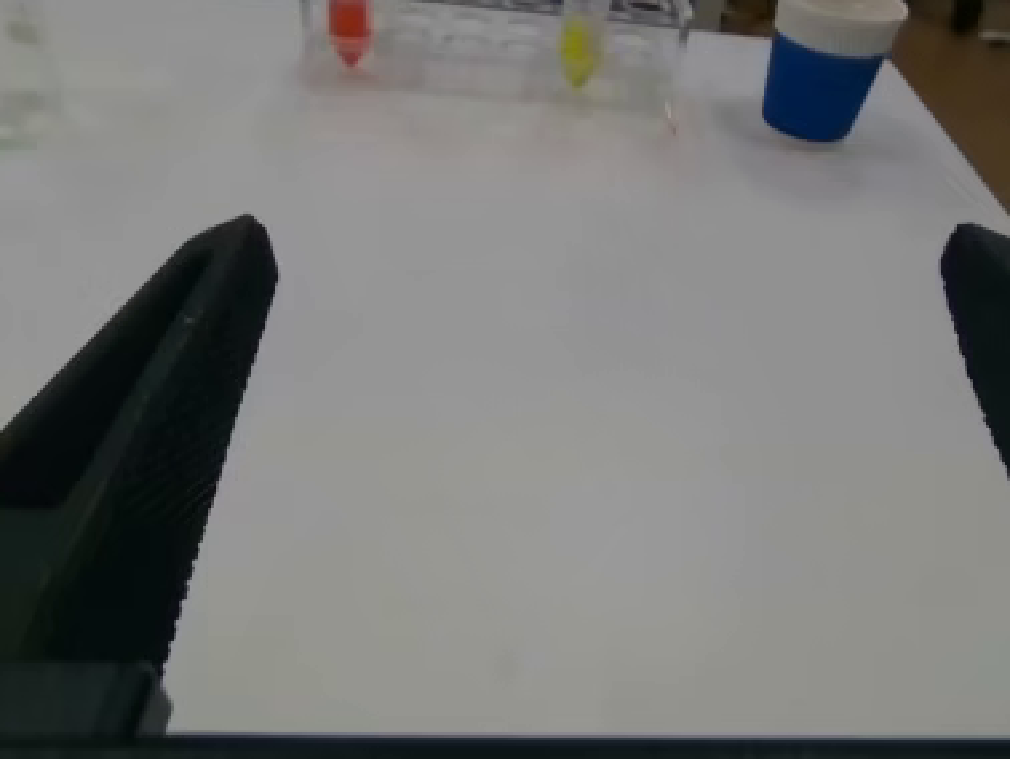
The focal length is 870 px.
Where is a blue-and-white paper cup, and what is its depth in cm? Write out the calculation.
Pixel: (837, 14)
Edges: (773, 52), (879, 65)
Size in pixels = sqrt((879 - 773)^2 + (65 - 52)^2) = 107 px
Real size: about 6.3 cm
Distance = focal length * real size / size in pixels = 870 * 6.3 / 107 = 51.2 cm
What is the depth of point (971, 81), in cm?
262.8
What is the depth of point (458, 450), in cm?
33.2
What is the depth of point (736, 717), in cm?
25.9
